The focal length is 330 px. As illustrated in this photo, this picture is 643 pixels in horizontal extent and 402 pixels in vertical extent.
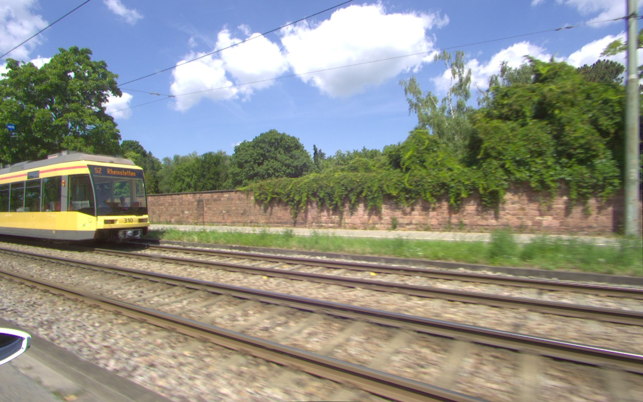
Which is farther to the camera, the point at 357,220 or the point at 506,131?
the point at 357,220

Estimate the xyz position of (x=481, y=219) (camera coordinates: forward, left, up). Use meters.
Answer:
(12.91, -6.24, -0.48)

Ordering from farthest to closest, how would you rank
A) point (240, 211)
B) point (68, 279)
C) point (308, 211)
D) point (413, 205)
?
point (240, 211) > point (308, 211) > point (413, 205) > point (68, 279)

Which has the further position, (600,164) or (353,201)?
(353,201)

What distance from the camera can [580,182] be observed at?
1115cm

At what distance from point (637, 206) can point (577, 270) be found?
6.08 metres

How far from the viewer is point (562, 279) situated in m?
6.32

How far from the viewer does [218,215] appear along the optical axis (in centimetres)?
2036

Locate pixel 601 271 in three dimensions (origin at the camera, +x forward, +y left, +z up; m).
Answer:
(6.26, -5.32, -1.17)

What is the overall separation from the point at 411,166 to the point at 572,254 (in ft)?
26.0

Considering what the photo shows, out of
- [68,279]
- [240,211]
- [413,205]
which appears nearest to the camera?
[68,279]

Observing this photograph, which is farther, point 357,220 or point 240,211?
point 240,211

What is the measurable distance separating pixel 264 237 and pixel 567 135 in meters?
11.0

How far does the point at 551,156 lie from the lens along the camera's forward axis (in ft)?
37.9

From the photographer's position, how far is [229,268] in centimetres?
802

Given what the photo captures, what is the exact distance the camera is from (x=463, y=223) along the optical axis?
1321cm

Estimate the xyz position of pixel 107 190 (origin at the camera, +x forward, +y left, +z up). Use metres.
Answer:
(12.36, 8.05, 0.60)

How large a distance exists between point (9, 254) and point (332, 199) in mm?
12407

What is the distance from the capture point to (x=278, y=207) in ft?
58.4

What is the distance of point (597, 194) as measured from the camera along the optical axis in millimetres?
11160

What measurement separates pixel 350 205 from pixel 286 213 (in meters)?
3.87

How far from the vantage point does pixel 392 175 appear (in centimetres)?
1464

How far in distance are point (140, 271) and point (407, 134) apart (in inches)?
468
